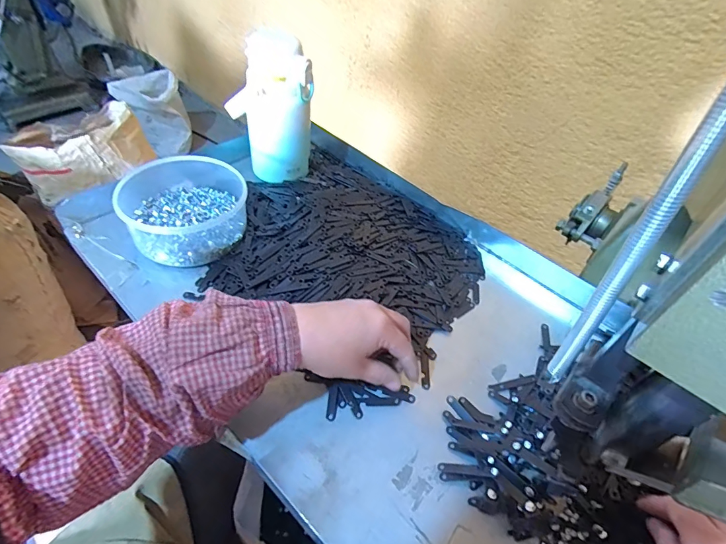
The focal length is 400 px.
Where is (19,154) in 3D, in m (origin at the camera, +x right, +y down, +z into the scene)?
(-0.881, -0.302, 1.027)

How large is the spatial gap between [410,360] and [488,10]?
3.695 ft

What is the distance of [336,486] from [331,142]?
554 millimetres

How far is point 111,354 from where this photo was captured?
0.281 meters

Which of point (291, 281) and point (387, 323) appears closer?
point (387, 323)

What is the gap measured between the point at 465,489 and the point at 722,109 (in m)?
0.323

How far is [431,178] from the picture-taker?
4.954ft

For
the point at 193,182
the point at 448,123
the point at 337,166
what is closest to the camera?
the point at 193,182

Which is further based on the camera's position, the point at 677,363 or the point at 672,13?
the point at 672,13

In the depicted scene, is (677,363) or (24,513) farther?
(24,513)

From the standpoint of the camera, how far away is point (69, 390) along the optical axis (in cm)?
26.2

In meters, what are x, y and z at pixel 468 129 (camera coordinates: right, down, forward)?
(0.349, -0.472, 1.325)

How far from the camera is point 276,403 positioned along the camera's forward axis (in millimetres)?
385

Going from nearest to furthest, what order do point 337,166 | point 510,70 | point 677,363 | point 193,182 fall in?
point 677,363 → point 193,182 → point 337,166 → point 510,70

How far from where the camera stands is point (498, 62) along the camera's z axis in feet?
3.744

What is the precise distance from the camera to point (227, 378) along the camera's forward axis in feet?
0.933

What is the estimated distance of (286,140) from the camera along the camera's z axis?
1.889 feet

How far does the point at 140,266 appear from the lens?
0.489 meters

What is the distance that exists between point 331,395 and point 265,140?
0.379 metres

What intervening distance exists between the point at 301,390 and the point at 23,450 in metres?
0.211

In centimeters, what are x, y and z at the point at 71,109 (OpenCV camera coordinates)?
(-166.7, -93.0, 228.6)

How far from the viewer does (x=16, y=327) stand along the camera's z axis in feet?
3.239

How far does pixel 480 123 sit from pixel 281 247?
1.004 m
